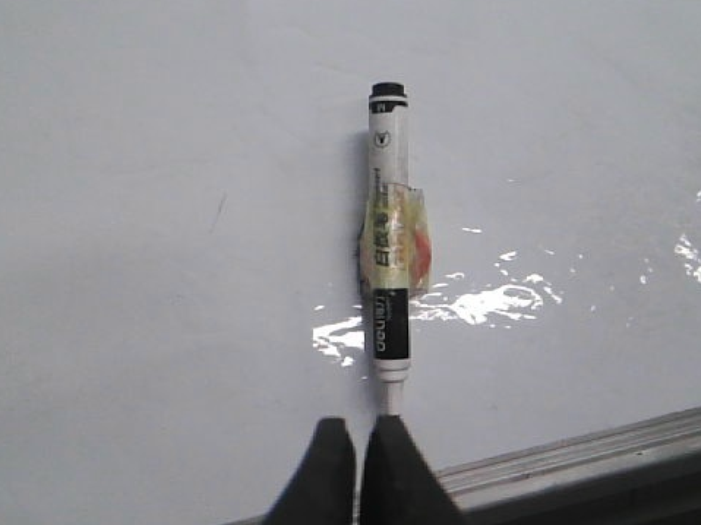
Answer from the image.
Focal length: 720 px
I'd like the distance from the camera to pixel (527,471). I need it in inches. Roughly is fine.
12 inches.

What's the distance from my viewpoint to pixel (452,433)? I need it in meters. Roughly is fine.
0.30 meters.

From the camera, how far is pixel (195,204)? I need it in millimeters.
293 millimeters.

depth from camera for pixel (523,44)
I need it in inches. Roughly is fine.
12 inches.

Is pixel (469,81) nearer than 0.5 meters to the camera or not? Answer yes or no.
Yes.

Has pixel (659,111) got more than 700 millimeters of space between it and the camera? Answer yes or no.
No.

